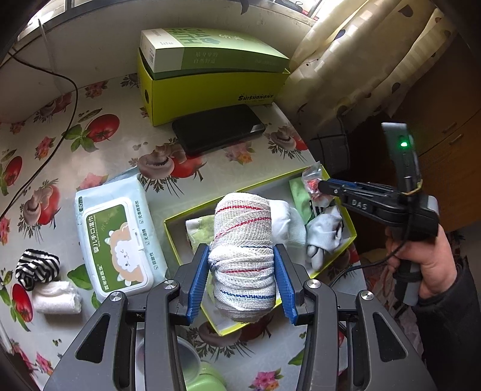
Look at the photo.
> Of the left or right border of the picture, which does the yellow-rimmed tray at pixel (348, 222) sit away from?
left
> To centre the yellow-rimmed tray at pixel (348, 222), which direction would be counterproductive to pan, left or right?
left
